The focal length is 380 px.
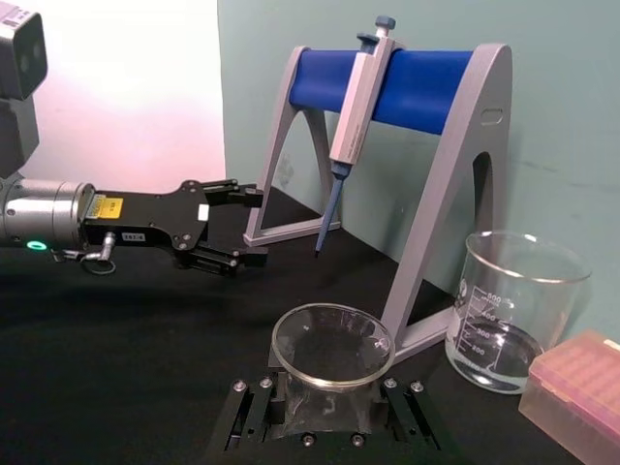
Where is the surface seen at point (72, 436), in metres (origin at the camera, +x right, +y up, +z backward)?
(-0.167, -0.145, -0.268)

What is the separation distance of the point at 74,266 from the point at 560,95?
1.843 feet

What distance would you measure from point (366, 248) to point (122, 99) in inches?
27.79

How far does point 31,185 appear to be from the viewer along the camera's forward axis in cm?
29.8

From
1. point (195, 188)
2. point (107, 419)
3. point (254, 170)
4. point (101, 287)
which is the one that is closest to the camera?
point (107, 419)

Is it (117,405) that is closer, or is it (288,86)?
(117,405)

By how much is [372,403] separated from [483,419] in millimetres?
211

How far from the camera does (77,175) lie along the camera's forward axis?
0.92 m

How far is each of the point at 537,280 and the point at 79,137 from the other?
3.164ft

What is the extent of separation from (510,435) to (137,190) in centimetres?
96.6

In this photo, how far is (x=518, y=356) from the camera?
1.016 ft

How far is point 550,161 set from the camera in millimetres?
345

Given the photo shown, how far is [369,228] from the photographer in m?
0.58

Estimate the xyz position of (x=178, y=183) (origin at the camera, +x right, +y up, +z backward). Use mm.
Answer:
(-354, 135, -1047)

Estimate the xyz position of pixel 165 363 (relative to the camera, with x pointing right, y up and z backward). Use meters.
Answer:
(-0.127, -0.117, -0.338)

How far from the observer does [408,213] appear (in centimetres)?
51.3

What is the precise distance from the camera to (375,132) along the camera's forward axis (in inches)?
21.29

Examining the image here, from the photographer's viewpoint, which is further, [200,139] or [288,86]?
[200,139]

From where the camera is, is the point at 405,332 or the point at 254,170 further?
the point at 254,170

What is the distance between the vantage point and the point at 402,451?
0.11 meters

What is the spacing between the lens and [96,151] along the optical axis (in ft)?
3.00

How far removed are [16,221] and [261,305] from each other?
0.24m

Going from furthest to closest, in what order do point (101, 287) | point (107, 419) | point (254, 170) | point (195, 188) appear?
point (254, 170)
point (101, 287)
point (195, 188)
point (107, 419)
